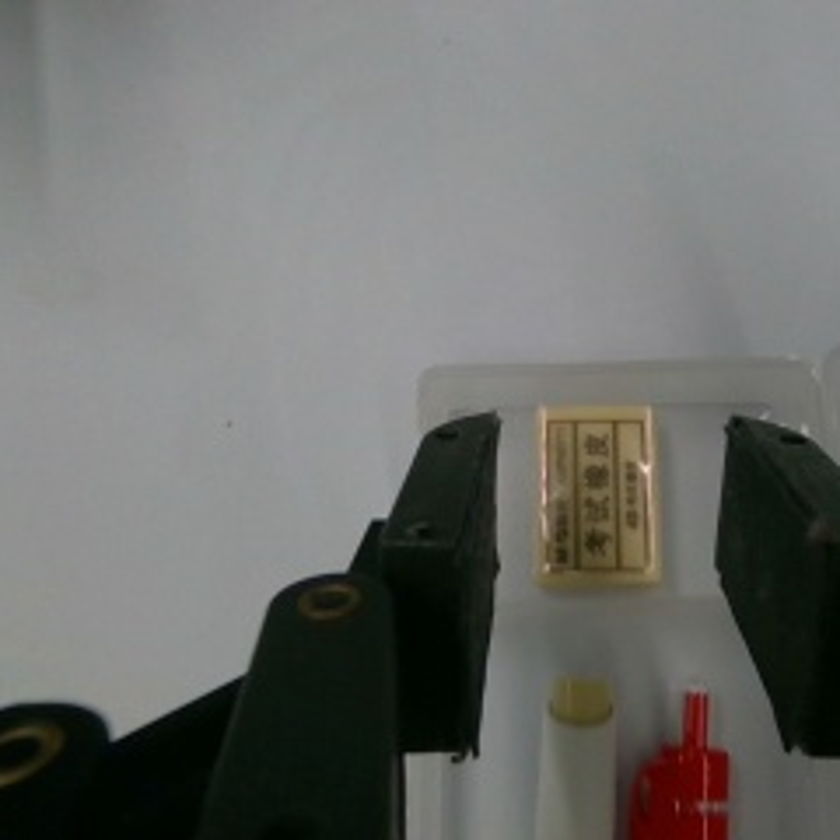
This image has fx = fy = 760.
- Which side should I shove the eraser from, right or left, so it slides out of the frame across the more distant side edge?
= right
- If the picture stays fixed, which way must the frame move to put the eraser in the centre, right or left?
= right
